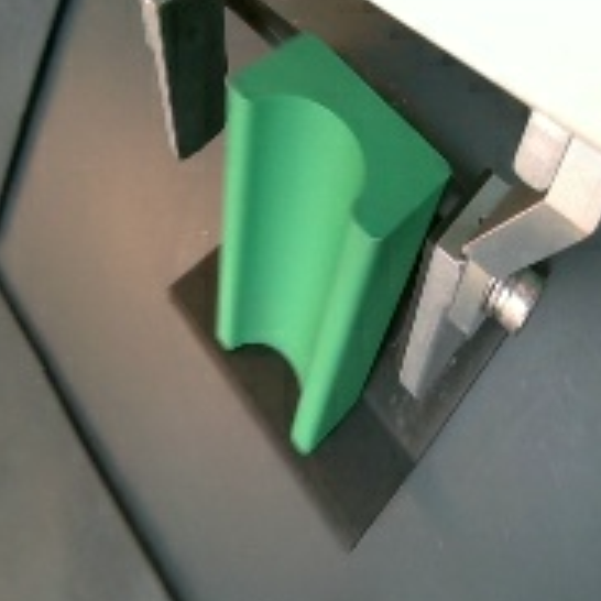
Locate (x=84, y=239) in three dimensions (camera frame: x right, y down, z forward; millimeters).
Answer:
(-137, -29, 321)

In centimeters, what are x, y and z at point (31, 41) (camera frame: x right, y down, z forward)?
(-16.9, -12.2, 31.9)

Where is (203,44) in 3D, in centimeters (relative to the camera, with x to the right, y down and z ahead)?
(-2.8, -5.6, 15.0)

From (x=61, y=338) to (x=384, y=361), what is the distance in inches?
8.92

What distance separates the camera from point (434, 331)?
125 millimetres

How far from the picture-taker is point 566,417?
0.647 feet

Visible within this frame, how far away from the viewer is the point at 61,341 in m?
0.336

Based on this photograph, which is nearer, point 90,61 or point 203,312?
point 203,312

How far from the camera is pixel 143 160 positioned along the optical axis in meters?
0.294

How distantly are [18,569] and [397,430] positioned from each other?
0.752ft

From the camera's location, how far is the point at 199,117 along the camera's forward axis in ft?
0.520

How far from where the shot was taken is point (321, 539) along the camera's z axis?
248 mm

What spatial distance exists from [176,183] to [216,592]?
173mm

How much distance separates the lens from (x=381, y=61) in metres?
0.227

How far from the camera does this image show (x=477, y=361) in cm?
20.5

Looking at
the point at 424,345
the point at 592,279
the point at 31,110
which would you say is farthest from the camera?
the point at 31,110

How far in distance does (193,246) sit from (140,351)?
0.062 metres

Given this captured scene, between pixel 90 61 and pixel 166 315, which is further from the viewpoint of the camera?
pixel 90 61

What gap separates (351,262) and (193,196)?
0.160 m

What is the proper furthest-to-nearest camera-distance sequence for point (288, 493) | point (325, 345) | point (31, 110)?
point (31, 110) → point (288, 493) → point (325, 345)

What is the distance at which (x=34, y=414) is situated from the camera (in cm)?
32.3

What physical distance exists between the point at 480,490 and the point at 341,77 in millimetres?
136

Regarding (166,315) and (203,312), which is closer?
(203,312)
